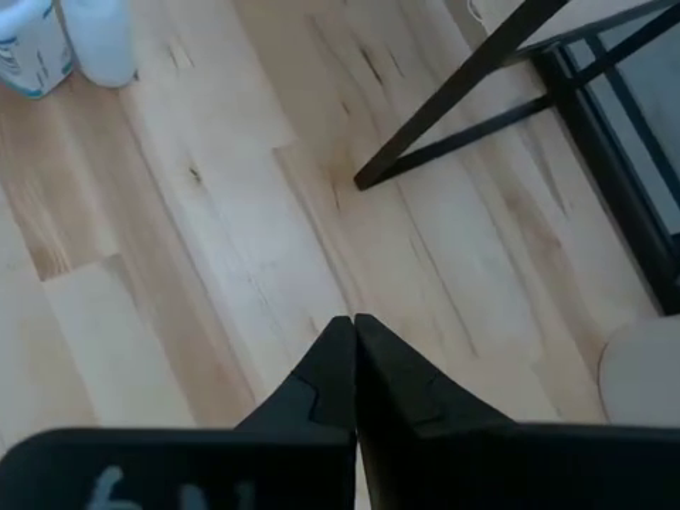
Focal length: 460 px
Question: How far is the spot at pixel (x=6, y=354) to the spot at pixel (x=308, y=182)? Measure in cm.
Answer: 19.8

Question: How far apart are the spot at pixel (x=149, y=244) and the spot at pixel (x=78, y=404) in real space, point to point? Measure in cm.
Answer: 9.4

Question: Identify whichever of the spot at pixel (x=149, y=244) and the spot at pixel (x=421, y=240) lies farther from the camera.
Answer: spot at pixel (x=421, y=240)

